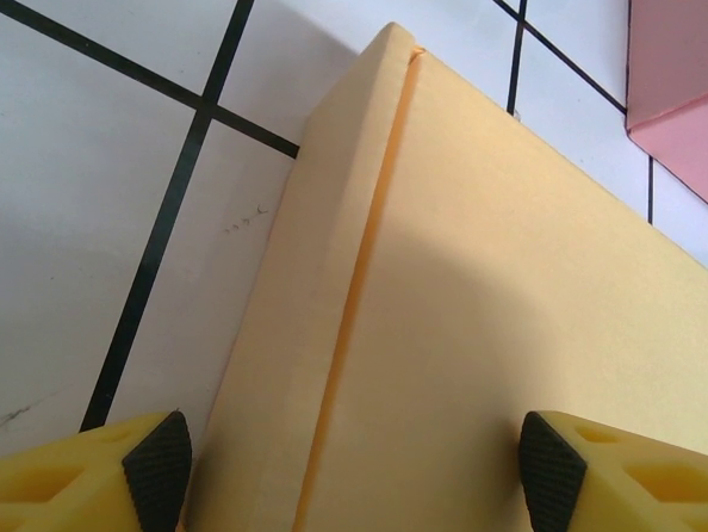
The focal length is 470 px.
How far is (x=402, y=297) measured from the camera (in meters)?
0.083

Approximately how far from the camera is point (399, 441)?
8.0 centimetres

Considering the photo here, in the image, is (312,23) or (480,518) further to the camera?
(312,23)

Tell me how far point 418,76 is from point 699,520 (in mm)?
82

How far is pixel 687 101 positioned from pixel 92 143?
224 millimetres

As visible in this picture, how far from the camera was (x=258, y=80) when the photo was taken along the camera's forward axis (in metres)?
0.119

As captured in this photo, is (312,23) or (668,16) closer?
(312,23)

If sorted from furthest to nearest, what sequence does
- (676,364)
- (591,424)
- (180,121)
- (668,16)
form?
(668,16) > (676,364) > (180,121) > (591,424)

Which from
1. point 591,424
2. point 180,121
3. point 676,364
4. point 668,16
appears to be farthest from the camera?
point 668,16

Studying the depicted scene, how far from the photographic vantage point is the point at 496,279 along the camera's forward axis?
96 mm

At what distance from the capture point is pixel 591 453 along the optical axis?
73 mm

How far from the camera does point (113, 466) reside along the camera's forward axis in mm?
69

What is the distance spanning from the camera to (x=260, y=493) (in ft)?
0.218

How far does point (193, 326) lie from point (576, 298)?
8.6cm

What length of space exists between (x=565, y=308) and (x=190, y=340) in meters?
0.083

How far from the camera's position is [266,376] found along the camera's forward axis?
80 millimetres

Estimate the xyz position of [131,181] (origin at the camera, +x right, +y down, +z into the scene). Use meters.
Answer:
(-0.048, -0.018, 0.099)

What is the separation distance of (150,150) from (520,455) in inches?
3.95

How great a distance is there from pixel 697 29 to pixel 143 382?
255 mm

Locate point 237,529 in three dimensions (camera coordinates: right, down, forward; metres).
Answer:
(-0.017, 0.039, 0.069)

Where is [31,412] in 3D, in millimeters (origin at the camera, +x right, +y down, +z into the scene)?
(-59, 27, 84)

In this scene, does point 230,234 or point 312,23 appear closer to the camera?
point 230,234

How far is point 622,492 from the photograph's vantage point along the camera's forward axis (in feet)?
0.205
